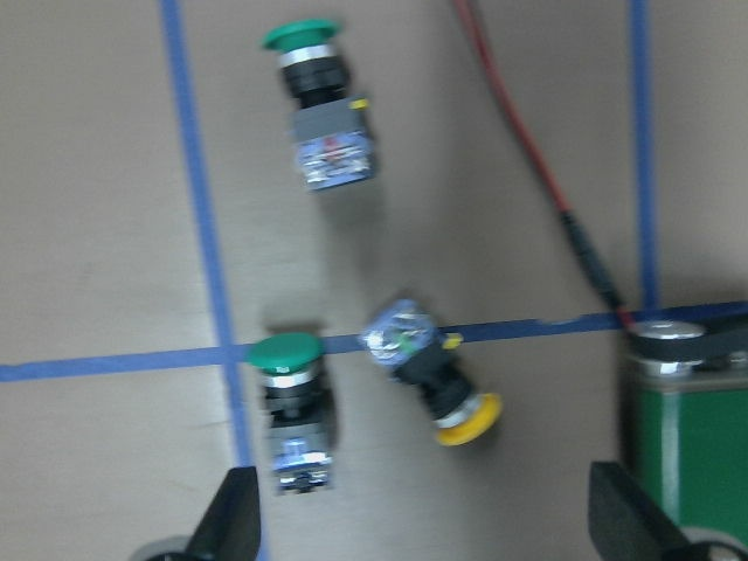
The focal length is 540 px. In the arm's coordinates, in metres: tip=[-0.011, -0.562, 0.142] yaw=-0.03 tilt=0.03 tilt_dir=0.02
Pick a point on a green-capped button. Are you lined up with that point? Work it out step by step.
Green-capped button: at (284, 353)
Going straight down, the gripper lands at: (395, 369)
Gap right in the image ≈ -0.055 m
Gap up in the image ≈ 0.011 m
Image right, in the arm's axes = (cos(yaw), sin(yaw)) = (cos(-0.03), sin(-0.03)) = (1.000, -0.030)
Image up, in the arm's axes = (-sin(yaw), cos(yaw)) = (0.030, 1.000)
Move = gap right × image right + gap up × image up = -0.055 × (1.000, -0.030) + 0.011 × (0.030, 1.000) = (-0.055, 0.013) m
Goal = tip + move = (-0.011, -0.562) + (-0.055, 0.013) = (-0.066, -0.549) m
Length of the move = √((-0.055)² + 0.013²) = 0.057 m
Lined up (within 0.02 m)? 0.057 ≥ 0.02, so no
